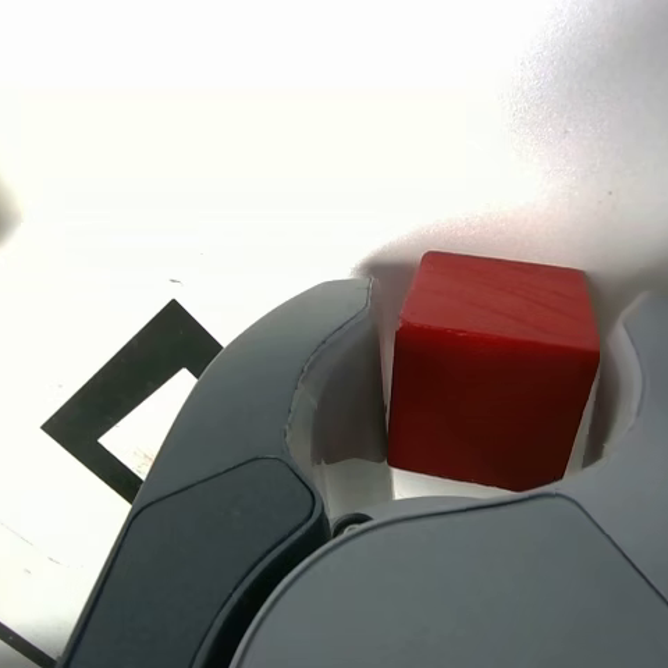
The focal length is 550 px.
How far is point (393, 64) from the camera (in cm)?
12.2
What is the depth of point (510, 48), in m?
0.115
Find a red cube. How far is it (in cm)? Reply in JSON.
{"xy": [494, 375], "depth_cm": 11.1}
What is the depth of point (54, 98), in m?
0.144
